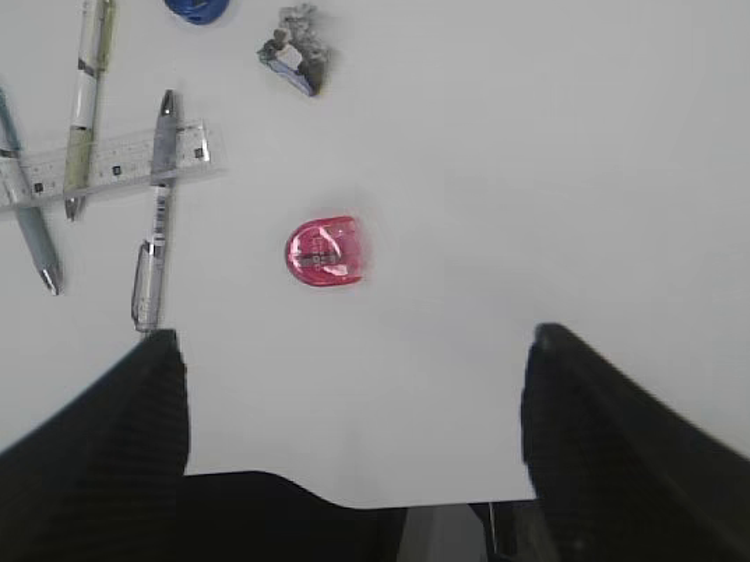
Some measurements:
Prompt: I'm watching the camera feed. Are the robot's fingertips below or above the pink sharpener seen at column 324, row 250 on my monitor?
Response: below

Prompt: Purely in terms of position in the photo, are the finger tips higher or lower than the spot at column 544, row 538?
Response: higher

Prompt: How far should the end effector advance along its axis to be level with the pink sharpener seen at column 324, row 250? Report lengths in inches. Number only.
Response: 8.8

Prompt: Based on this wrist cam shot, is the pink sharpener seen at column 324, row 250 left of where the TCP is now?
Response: yes

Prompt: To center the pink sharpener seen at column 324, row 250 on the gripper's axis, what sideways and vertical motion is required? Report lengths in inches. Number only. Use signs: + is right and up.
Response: [-0.4, -4.0]

